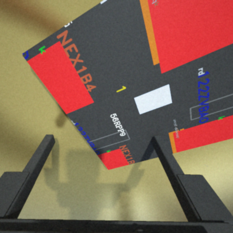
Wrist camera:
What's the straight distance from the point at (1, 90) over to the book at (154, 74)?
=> 0.135 metres
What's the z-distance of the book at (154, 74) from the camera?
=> 0.092 metres
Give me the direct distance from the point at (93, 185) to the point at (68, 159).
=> 0.075 metres
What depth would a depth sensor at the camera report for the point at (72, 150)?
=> 0.144 metres
